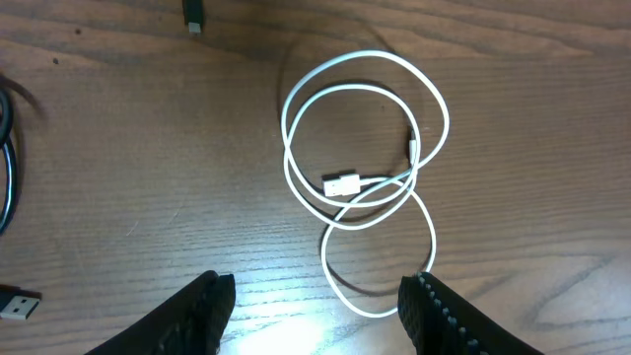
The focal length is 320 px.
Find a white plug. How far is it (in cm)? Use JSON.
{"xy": [342, 186], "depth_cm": 22.7}
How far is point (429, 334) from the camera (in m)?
0.08
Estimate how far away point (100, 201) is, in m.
0.20
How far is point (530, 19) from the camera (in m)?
0.26
